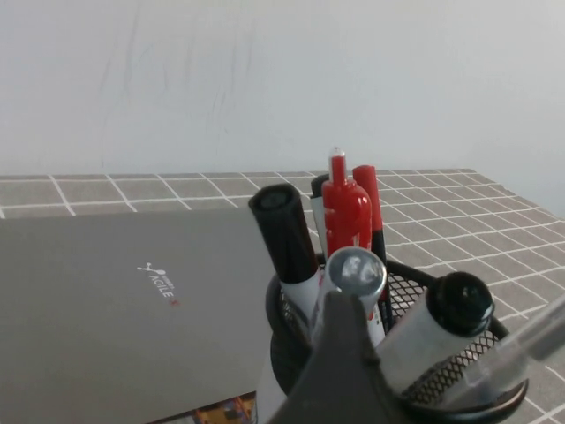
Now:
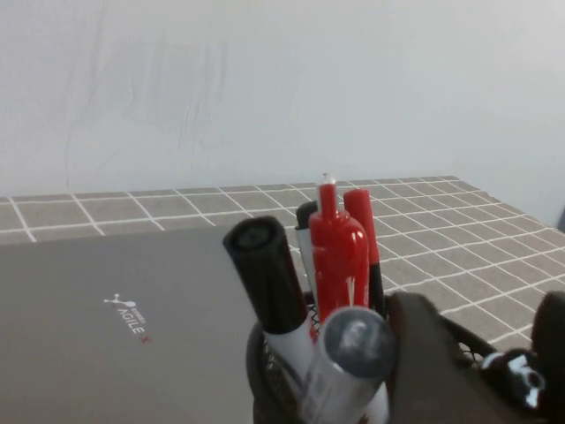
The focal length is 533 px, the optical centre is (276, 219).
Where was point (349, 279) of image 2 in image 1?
[354, 237]
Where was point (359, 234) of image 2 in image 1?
[364, 199]
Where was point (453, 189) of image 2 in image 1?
[469, 181]
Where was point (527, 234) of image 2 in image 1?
[539, 226]
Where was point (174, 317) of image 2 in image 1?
[200, 285]
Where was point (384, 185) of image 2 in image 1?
[401, 175]
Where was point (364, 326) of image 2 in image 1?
[358, 260]
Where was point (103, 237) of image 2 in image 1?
[136, 213]
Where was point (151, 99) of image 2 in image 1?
[181, 87]
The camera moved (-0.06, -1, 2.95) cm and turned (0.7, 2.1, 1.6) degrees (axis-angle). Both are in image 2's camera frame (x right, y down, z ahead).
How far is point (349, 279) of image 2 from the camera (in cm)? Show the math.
Match in image 1: (354, 237)
Lens distortion: small
Corrected for the turn = (354, 237) rotated by (-0.7, -2.1, -1.6) degrees = (335, 242)
Disparity in y = 242 - 279 = -37 px
Pixels from centre = 242 - 219 = 23 px
Depth = (focal length * move down - pixels from centre * move ahead) / disparity = (533 * (-1) - 23 * 2.95) / (-37) = (-533 - 67.85) / (-37) = -600.85 / (-37) = 16.2 cm
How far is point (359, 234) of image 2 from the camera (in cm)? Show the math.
Match in image 1: (364, 199)
Lens distortion: small
Corrected for the turn = (364, 199) rotated by (-0.7, -2.1, -1.6) degrees = (344, 203)
Disparity in y = 203 - 234 = -31 px
Pixels from centre = 203 - 219 = -16 px
Depth = (focal length * move down - pixels from centre * move ahead) / disparity = (533 * (-1) - (-16) * 2.95) / (-31) = (-533 - (-47.2)) / (-31) = -485.8 / (-31) = 15.7 cm
